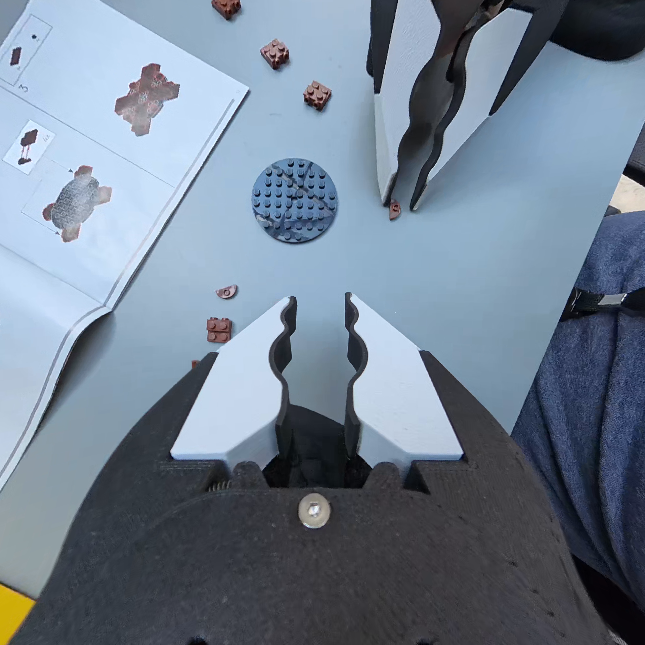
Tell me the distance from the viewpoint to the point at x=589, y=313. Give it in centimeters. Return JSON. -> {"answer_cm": 19.7}
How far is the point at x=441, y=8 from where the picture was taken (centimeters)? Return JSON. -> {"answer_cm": 14.7}
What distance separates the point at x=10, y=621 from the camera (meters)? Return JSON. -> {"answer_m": 0.170}
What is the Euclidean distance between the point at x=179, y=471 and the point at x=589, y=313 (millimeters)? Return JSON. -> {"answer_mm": 267}
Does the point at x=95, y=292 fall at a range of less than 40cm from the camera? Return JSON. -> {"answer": true}
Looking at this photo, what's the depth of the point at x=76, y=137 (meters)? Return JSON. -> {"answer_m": 0.203}
